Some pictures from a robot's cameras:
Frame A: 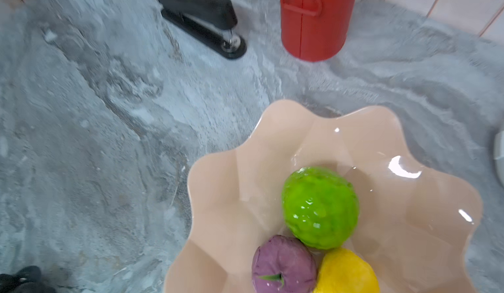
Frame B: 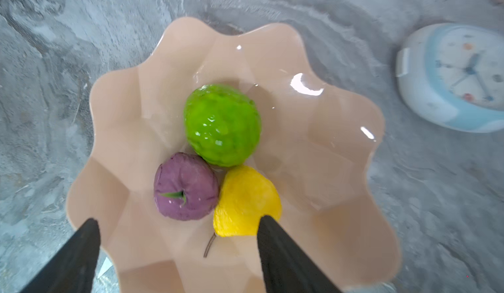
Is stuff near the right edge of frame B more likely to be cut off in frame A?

yes

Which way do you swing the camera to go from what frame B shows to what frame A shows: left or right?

left

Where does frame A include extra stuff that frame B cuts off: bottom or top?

top

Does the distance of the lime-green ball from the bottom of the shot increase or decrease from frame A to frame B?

increase

